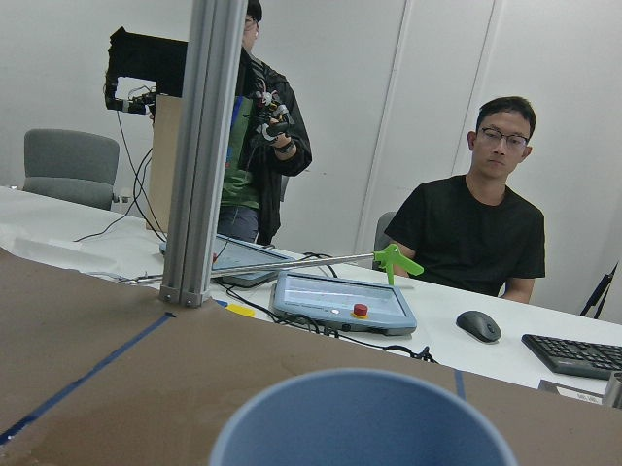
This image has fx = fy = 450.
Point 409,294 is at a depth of 46 in.
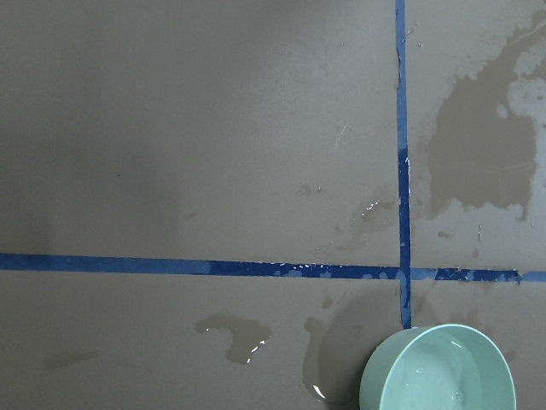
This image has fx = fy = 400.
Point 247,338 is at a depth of 11 in.
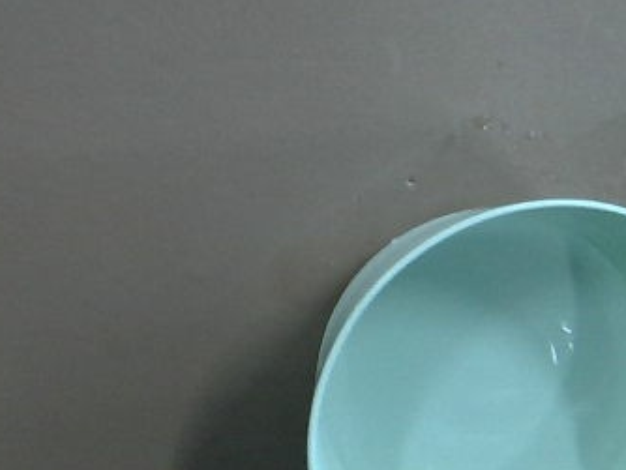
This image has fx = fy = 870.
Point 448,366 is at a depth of 10 in.
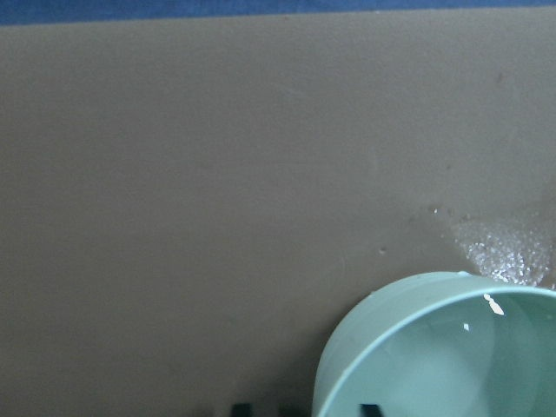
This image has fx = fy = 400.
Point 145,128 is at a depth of 6 in.
